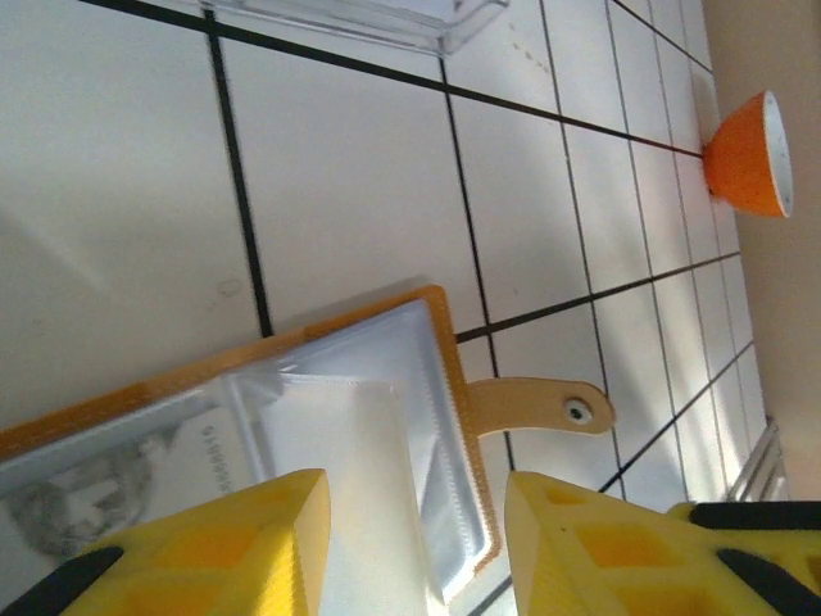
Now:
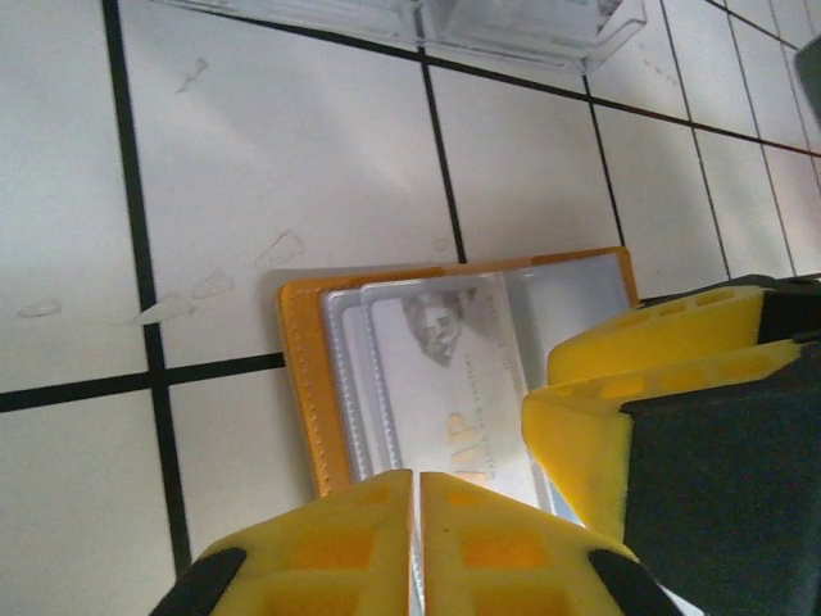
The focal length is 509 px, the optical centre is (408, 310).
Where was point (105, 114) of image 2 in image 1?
out of view
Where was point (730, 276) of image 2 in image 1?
[590, 282]
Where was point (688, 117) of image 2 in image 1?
[557, 109]
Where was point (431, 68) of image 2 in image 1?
[225, 41]
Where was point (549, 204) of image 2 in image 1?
[387, 217]
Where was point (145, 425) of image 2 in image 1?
out of view
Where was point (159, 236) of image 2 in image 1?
out of view
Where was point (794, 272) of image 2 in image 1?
[652, 272]
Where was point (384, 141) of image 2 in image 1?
[145, 143]
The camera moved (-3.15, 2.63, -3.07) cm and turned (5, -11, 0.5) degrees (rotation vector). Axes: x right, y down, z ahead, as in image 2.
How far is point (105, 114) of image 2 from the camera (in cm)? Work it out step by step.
Match in image 1: out of view, so can't triangulate
Depth ≈ 12.0 cm
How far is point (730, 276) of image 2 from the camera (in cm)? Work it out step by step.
Match in image 1: (590, 282)
Lens distortion: small
Corrected for the turn = (590, 282) rotated by (-5, 11, -0.5) degrees = (710, 324)
Parallax in y = 324 − 276 = 48 px
Pixels from centre = 324 − 310 = 14 px
Depth = (focal length × move down − pixels from centre × move ahead) ÷ parallax = (509 × 2.63 − 14 × (-3.07)) ÷ 48 = (1338.67 − (-42.98)) ÷ 48 = 1381.65 ÷ 48 = 28.8 cm
